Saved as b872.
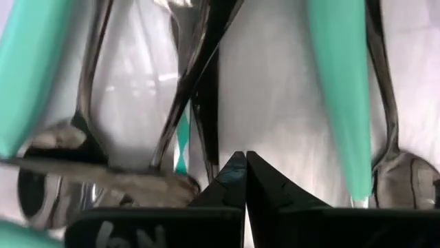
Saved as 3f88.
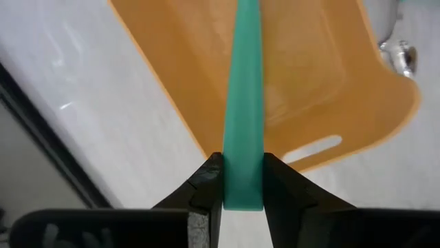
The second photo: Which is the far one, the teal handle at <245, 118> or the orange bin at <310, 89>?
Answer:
The orange bin.
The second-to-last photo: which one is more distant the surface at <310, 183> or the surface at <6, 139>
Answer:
The surface at <310, 183>.
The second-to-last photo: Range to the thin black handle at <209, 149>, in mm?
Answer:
108 mm.
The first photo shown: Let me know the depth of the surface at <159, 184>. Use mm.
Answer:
102 mm.
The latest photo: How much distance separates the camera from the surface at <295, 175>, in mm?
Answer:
79 mm.
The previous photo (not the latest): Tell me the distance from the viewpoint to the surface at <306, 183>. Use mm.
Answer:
122 mm.
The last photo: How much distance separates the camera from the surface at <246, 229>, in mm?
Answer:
293 mm.
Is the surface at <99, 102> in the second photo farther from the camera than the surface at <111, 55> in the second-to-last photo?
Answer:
Yep.
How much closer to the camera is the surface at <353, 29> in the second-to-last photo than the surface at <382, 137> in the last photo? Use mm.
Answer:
59 mm.
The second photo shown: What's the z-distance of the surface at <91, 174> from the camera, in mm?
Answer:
302 mm.
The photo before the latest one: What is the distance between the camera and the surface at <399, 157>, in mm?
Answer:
111 mm.
